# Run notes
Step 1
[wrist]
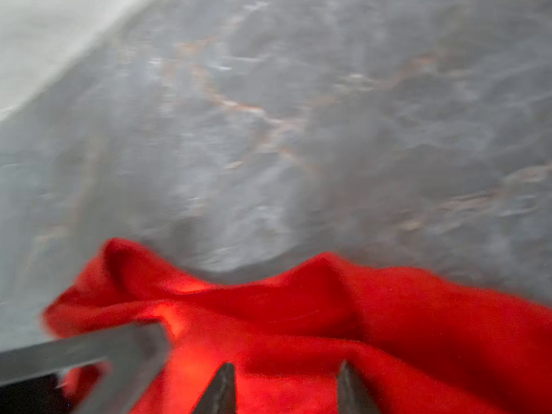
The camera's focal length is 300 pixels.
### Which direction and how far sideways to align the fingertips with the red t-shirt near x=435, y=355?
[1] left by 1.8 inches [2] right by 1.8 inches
2

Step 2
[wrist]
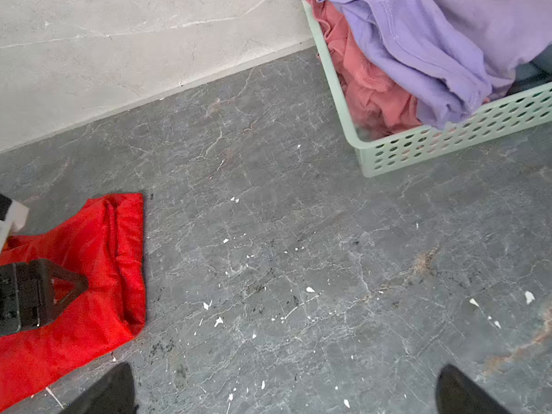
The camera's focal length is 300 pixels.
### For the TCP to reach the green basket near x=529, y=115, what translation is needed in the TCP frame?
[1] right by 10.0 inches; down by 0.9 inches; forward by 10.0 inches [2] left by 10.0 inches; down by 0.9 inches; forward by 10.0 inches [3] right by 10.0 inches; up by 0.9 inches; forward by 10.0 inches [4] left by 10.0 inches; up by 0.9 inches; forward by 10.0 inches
3

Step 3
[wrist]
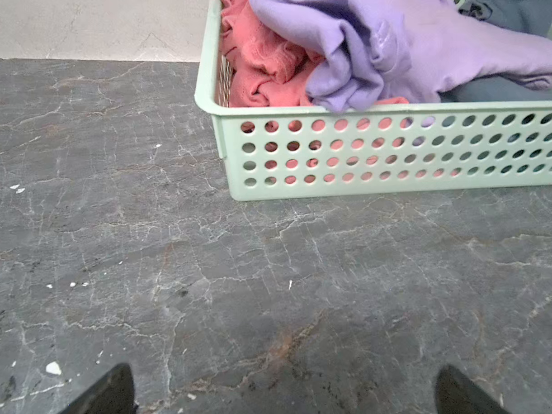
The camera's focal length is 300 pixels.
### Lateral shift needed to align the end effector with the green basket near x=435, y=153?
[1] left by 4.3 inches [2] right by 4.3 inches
2

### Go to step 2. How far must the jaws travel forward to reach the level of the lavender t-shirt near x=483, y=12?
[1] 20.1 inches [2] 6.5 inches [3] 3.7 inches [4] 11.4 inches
4

